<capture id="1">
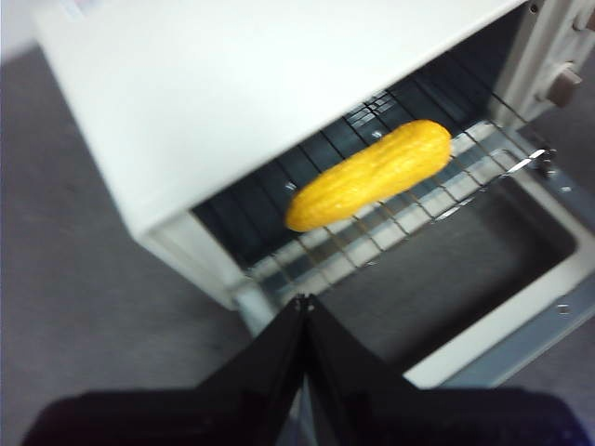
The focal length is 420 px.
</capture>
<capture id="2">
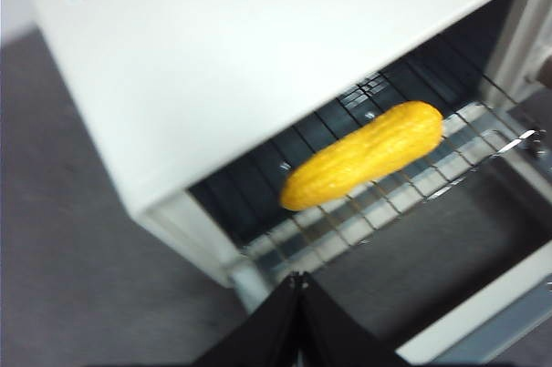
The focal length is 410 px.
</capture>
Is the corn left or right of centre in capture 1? right
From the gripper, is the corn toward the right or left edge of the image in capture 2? right
